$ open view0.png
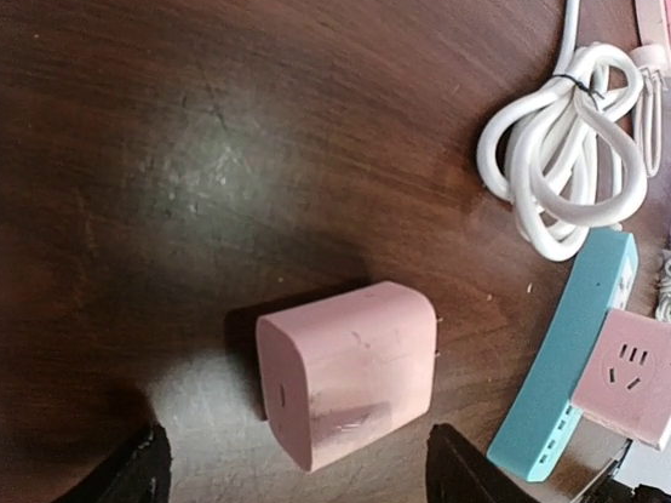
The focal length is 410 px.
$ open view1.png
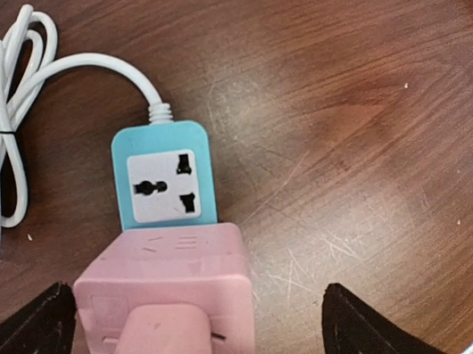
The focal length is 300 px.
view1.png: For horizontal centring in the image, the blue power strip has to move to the right.
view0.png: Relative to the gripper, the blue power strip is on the right.
